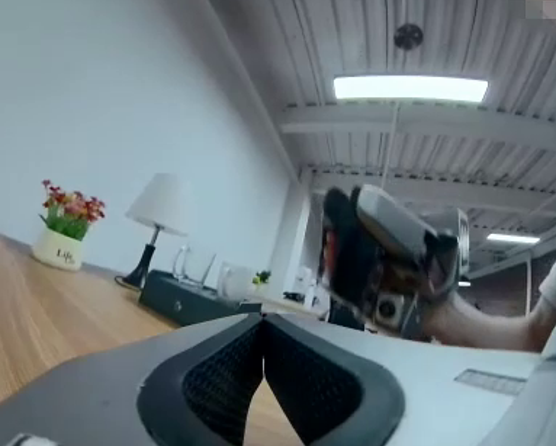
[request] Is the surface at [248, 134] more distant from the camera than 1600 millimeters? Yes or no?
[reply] yes
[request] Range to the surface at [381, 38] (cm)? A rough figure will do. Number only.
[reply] 152
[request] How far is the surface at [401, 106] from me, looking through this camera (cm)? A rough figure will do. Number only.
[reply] 214
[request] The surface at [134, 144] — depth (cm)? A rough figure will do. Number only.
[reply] 105
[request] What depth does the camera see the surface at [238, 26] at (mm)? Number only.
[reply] 1511
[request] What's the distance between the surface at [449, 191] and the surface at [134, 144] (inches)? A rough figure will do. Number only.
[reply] 166
